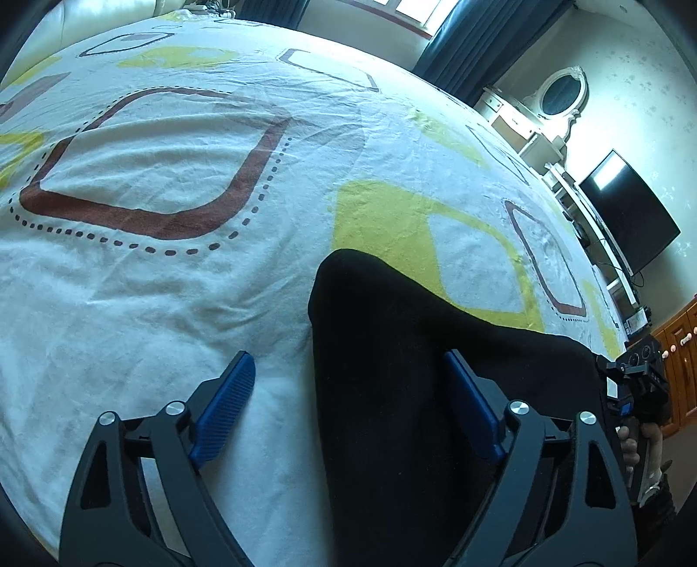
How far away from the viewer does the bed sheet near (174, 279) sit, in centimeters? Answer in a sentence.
Relative to the camera, the bed sheet near (174, 279) sits at a depth of 11.1 centimeters.
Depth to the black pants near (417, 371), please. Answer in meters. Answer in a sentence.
Measured from the camera, the black pants near (417, 371) is 0.108 meters away.
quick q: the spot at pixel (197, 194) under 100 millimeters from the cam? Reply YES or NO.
NO
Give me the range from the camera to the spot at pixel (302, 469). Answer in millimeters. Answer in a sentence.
The distance from the camera to the spot at pixel (302, 469) is 91 millimeters.
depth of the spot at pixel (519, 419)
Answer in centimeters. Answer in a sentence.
In camera coordinates, the spot at pixel (519, 419) has a depth of 6.1 centimeters.
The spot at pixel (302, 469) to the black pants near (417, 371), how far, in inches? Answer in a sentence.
The direct distance between the spot at pixel (302, 469) and the black pants near (417, 371) works out to 2.6 inches.
